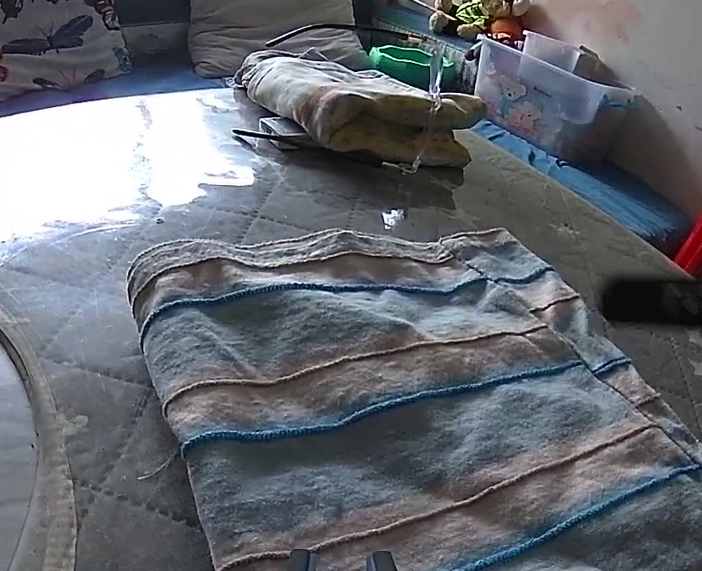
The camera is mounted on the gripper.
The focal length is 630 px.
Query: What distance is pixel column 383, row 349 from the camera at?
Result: 22.9 cm.
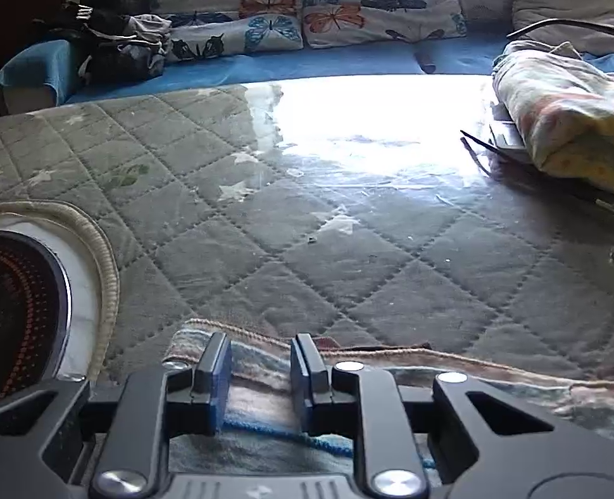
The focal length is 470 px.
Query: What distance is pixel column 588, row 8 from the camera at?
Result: 139.1 cm.
